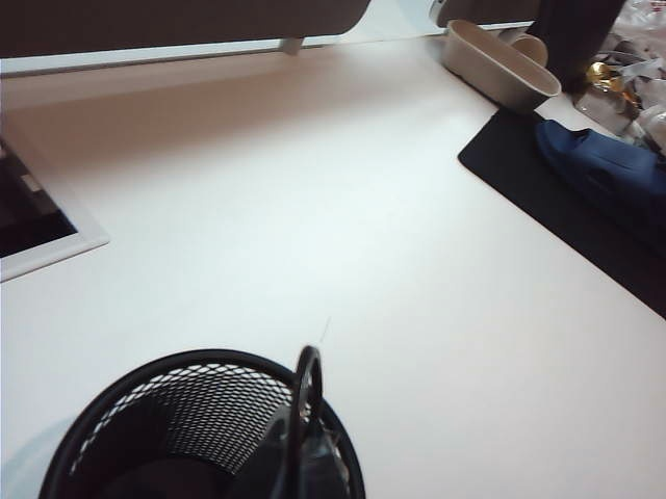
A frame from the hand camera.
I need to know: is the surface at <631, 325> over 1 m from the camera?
No.
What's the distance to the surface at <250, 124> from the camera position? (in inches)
Approx. 16.5 in.
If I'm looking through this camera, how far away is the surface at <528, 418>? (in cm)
Approx. 33.4 cm.
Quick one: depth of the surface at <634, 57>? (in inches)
Approx. 38.2 in.
